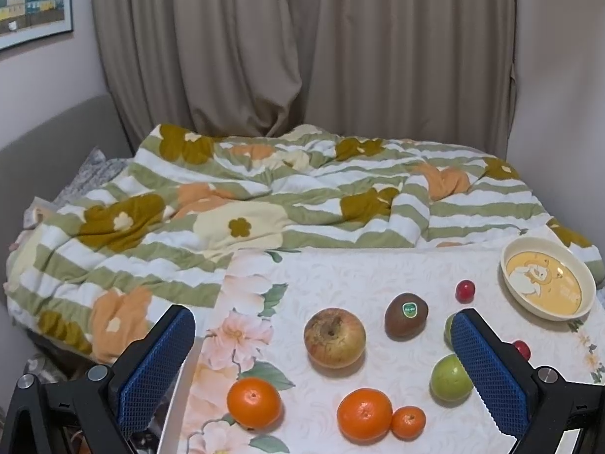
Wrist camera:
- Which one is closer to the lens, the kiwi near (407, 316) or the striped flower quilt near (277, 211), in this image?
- The kiwi
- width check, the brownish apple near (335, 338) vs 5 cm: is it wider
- Yes
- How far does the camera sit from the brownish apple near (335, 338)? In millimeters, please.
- 315 mm
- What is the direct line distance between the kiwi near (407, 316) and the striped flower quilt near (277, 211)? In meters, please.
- 0.597 m
